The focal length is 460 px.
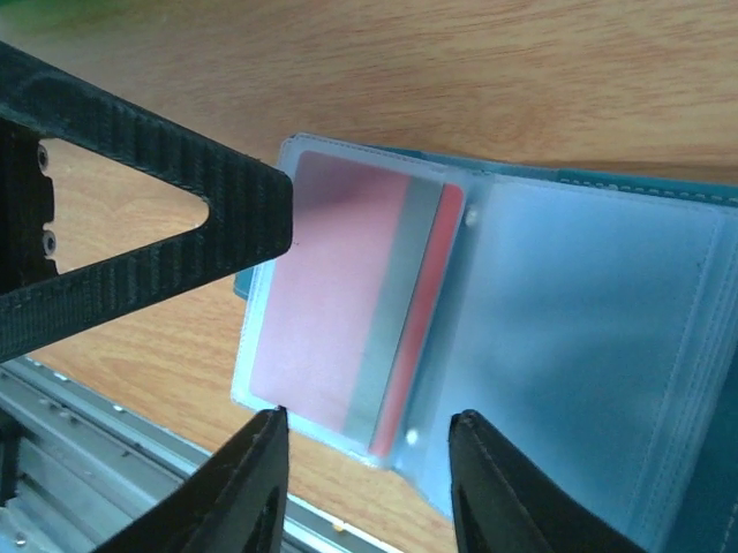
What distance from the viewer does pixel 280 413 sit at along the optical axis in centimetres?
9.2

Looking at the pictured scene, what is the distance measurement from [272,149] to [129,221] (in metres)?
0.104

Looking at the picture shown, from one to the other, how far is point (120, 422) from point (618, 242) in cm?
27.4

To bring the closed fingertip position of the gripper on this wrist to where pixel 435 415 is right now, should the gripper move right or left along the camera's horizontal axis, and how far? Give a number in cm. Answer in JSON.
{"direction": "right", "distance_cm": 2.0}

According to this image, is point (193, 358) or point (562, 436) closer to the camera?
point (562, 436)

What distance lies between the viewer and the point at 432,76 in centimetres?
14.5

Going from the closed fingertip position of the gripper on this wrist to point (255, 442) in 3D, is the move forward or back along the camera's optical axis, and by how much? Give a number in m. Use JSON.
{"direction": "back", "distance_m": 0.019}

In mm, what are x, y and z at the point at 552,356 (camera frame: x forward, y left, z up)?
(111, -46, -21)

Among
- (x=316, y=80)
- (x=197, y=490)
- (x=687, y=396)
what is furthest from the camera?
(x=316, y=80)

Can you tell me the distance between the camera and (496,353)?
0.394 ft

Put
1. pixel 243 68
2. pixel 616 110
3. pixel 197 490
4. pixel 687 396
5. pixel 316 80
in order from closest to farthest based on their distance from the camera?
1. pixel 197 490
2. pixel 687 396
3. pixel 616 110
4. pixel 316 80
5. pixel 243 68

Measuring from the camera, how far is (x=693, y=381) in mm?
96

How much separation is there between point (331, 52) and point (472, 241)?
9.4 centimetres

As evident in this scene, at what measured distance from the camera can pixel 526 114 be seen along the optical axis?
0.130 m

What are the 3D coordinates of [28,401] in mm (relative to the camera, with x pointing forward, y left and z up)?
(303, 228, -87)

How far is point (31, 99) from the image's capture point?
66mm

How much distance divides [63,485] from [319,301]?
9.46 inches

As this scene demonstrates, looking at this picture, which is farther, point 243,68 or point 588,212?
point 243,68

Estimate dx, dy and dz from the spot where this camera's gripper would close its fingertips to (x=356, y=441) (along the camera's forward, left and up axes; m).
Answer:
(0.047, 0.003, -0.019)

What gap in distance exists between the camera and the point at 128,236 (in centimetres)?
23.7

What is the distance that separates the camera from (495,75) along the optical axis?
0.442 ft

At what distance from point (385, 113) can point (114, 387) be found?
20.4cm

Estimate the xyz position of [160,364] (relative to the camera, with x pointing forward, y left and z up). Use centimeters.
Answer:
(22.1, 10.0, -4.5)

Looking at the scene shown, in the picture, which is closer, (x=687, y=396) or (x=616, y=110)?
(x=687, y=396)

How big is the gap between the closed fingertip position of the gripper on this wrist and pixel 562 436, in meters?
0.049

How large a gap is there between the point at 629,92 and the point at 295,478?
172 mm

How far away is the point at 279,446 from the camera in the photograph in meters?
0.090
